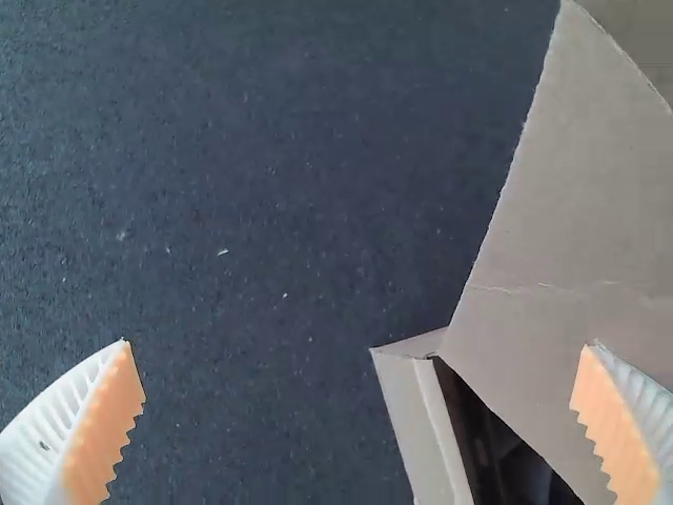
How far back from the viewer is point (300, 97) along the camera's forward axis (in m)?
0.261

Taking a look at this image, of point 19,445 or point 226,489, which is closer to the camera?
point 19,445

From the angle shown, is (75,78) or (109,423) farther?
(75,78)

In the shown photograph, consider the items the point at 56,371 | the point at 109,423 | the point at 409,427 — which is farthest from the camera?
the point at 56,371

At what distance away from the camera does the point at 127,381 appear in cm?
11.8

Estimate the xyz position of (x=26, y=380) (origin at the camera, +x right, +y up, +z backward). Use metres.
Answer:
(-0.159, -0.056, -0.225)

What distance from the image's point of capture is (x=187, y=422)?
23.8cm

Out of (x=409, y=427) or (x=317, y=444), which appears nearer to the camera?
(x=409, y=427)

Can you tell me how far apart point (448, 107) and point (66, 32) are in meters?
0.206

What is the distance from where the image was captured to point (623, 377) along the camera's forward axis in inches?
4.24

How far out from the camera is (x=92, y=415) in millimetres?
98

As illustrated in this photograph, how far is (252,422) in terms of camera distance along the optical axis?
0.795ft

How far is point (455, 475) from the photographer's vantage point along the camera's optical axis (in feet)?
0.543

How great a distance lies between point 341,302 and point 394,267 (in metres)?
0.029

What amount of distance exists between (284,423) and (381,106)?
152 millimetres

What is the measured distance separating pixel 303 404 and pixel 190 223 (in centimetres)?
9.4

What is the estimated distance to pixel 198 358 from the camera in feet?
0.792

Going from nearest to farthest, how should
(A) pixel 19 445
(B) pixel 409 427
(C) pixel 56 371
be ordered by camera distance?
(A) pixel 19 445 < (B) pixel 409 427 < (C) pixel 56 371

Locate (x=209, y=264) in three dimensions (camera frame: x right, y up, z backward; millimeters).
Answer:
(-67, -1, -246)

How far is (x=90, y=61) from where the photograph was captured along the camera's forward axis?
0.246m

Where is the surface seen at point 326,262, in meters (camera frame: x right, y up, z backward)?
(-0.016, 0.000, -0.255)

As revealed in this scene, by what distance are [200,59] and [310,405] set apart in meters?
0.170

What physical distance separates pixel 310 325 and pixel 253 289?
29 mm
